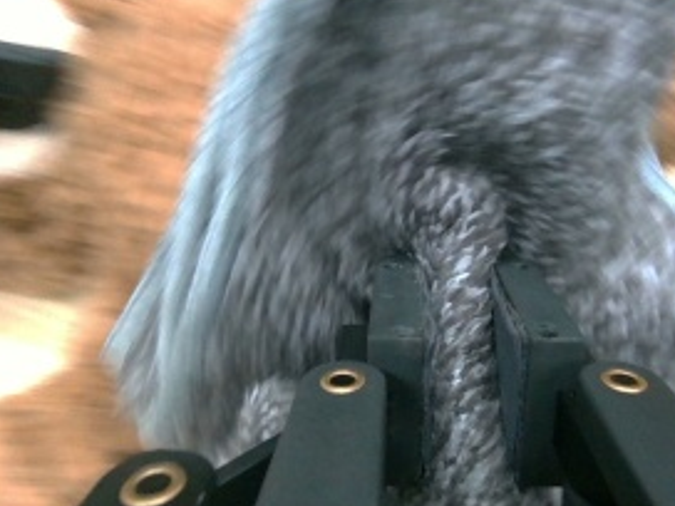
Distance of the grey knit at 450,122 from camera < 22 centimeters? Yes.
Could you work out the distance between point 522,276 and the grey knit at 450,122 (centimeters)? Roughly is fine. 3
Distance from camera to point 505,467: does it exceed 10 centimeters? No.
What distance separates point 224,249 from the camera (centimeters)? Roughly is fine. 9
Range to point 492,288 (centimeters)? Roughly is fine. 9
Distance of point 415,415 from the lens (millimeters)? 75
